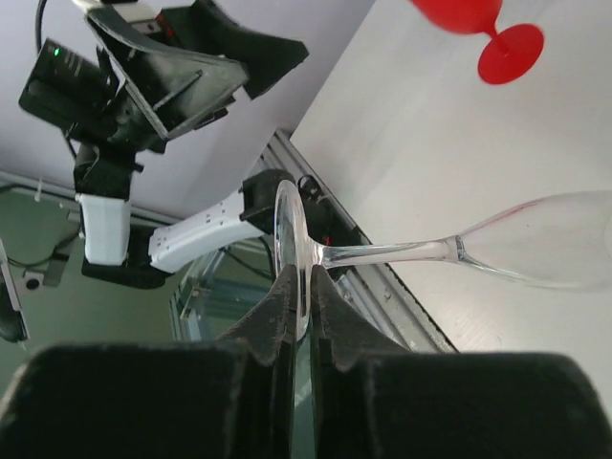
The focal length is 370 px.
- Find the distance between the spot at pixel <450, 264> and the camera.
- 429 millimeters
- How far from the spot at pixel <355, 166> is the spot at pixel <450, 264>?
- 239 millimeters
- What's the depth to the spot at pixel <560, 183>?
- 363 millimeters
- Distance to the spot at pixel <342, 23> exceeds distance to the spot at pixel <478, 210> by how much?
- 313 millimeters
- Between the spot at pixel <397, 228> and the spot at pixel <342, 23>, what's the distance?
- 470 millimeters
